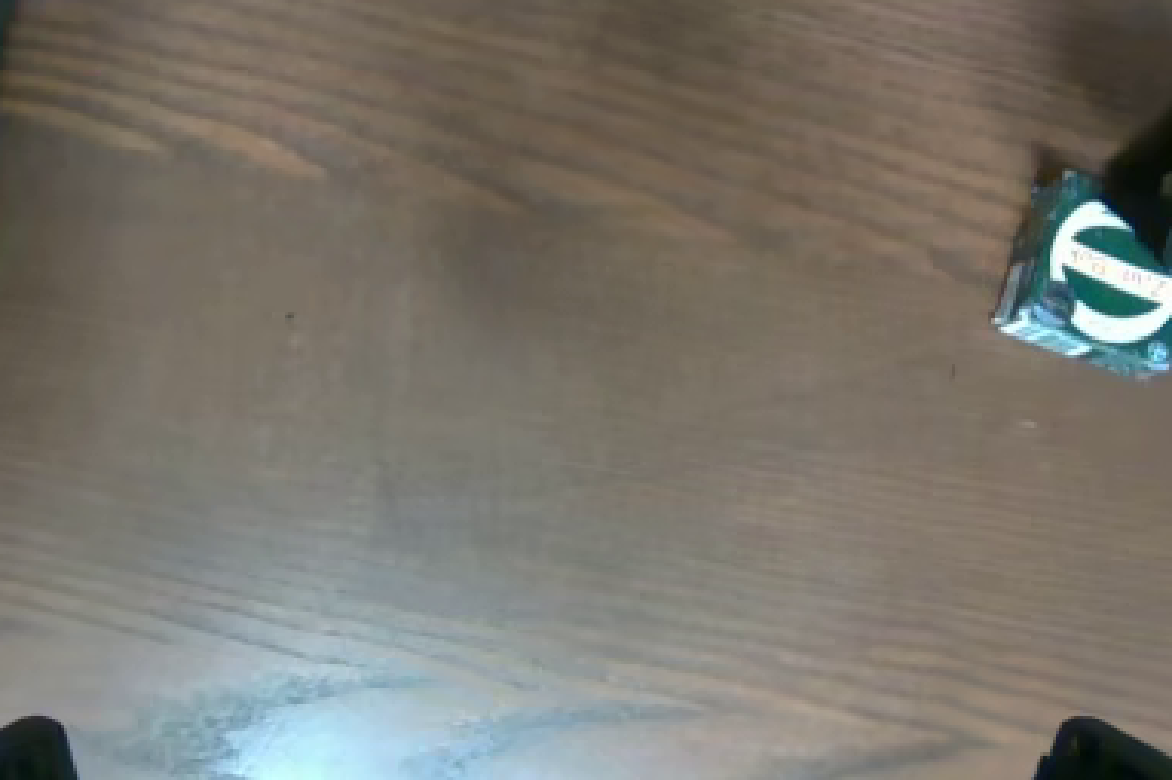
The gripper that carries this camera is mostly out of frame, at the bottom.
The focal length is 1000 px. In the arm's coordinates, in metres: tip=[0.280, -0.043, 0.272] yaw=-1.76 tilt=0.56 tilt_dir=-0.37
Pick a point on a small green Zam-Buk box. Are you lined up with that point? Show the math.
Small green Zam-Buk box: pixel (1097, 298)
Spot straight below the gripper: (462, 584)
Offset right in the image ≈ 0.238 m
Offset up in the image ≈ 0.112 m
Image right, in the arm's axes = (cos(yaw), sin(yaw)) = (cos(-1.76), sin(-1.76)) = (-0.188, -0.982)
Image up, in the arm's axes = (-sin(yaw), cos(yaw)) = (0.982, -0.188)
Move = offset right * image right + offset up * image up = 0.238 * (-0.188, -0.982) + 0.112 * (0.982, -0.188) = (0.065, -0.255) m
Goal = tip + move = (0.280, -0.043) + (0.065, -0.255) = (0.345, -0.298) m
Distance to move = sqrt(0.065^2 + (-0.255)^2) = 0.263 m
Lined up (within 0.02 m)? 0.263 >= 0.02, so no
